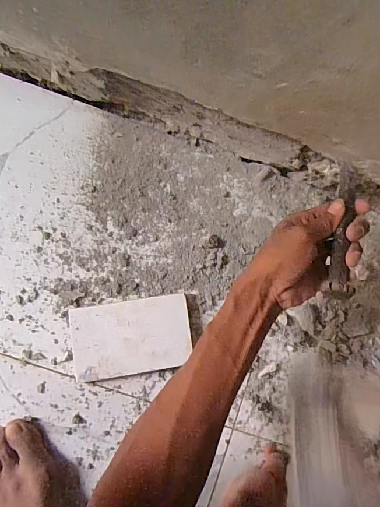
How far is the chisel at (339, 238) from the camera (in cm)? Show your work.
Edges: (346, 164), (337, 296)
Actual size ≈ 13.0 cm
Size in the image = √((346 - 337)² + (296 - 164)²) = 132 px
Focal length ≈ 340 px
Depth = focal length · actual size / size in the image = 340 · 13.0 / 132 = 33.5 cm
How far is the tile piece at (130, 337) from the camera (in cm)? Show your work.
Edges: (71, 347), (190, 330)
Actual size ≈ 15.0 cm
Size in the image = √((190 - 71)² + (347 - 330)²) = 120 px
Depth = focal length · actual size / size in the image = 340 · 15.0 / 120 = 42.5 cm
